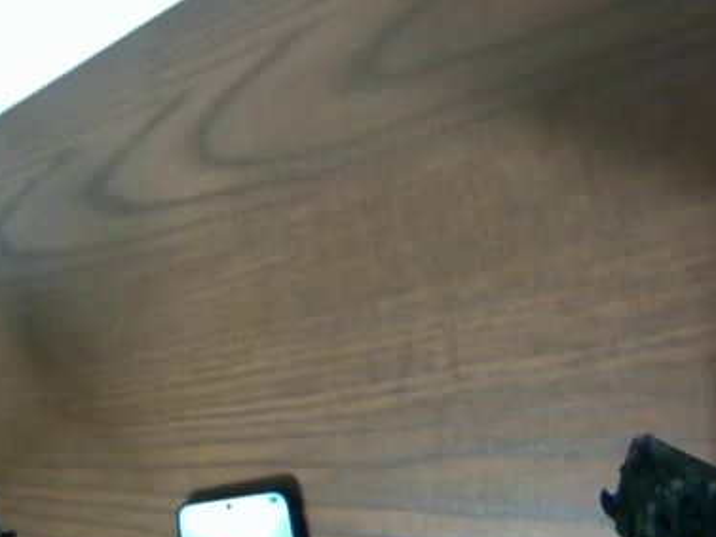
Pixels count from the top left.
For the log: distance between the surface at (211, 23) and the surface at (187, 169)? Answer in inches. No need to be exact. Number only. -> 4
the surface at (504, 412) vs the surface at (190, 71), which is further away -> surface at (190, 71)
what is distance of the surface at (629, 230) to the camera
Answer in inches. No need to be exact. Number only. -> 10
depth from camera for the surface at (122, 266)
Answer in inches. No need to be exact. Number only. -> 15
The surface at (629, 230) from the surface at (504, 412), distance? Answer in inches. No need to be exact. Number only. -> 3
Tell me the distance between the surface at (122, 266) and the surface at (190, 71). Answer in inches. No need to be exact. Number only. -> 5
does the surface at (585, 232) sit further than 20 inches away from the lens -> No
